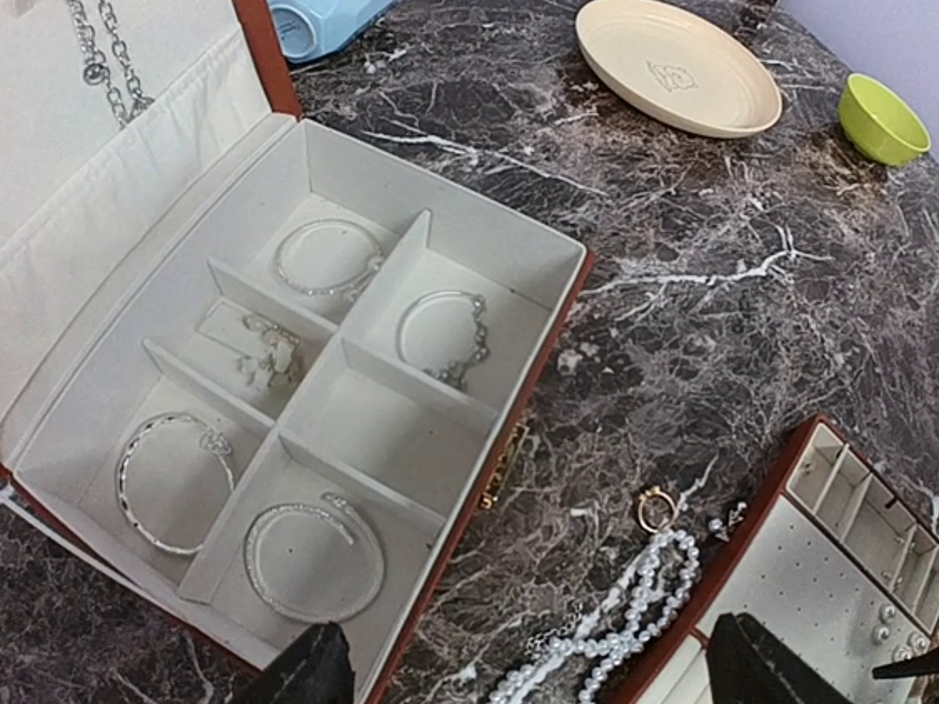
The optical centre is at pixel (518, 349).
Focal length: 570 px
Hey, could you tell me where the box lid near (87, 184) sits relative to the gripper camera? Give me x, y, z in centimetres, with the axes defined as x right, y up, z backward. [-17.7, 6.8, -18.2]
